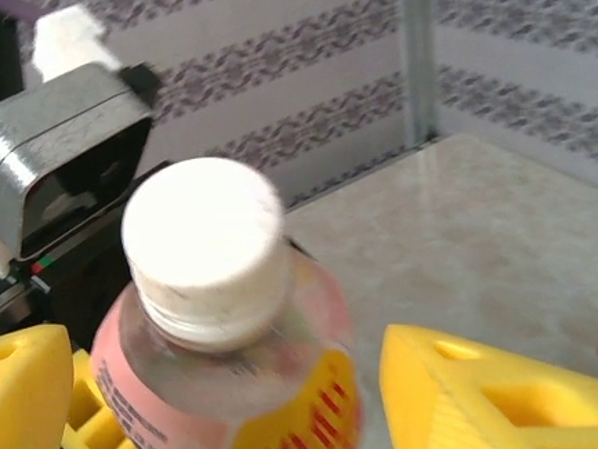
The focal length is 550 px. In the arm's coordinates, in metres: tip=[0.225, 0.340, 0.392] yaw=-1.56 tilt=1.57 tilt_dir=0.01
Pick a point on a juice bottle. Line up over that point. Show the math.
Juice bottle: at (221, 362)
Where the gripper would land: (227, 352)
Error right in the image ≈ -0.004 m
Error up in the image ≈ 0.011 m
Image right, in the arm's axes = (cos(yaw), sin(yaw)) = (cos(-1.56), sin(-1.56)) = (0.011, -1.000)
Image up, in the arm's axes = (-sin(yaw), cos(yaw)) = (1.000, 0.011)
Move = error right × image right + error up × image up = -0.004 × (0.011, -1.000) + 0.011 × (1.000, 0.011) = (0.011, 0.004) m
Goal = tip + move = (0.225, 0.340) + (0.011, 0.004) = (0.236, 0.344) m
Length of the move = √(0.011² + 0.004²) = 0.012 m
Lined up to begin with (within 0.02 m)? 0.012 < 0.02, so yes
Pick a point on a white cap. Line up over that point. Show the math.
White cap: at (210, 259)
Where the gripper would land: (227, 352)
Error right in the image ≈ 0.001 m
Error up in the image ≈ 0.006 m
Image right, in the arm's axes = (cos(yaw), sin(yaw)) = (cos(-1.56), sin(-1.56)) = (0.011, -1.000)
Image up, in the arm's axes = (-sin(yaw), cos(yaw)) = (1.000, 0.011)
Move = error right × image right + error up × image up = 0.001 × (0.011, -1.000) + 0.006 × (1.000, 0.011) = (0.006, -0.001) m
Goal = tip + move = (0.225, 0.340) + (0.006, -0.001) = (0.231, 0.339) m
Length of the move = √(0.006² + (-0.001)²) = 0.006 m
Lined up to begin with (within 0.02 m)? 0.006 < 0.02, so yes
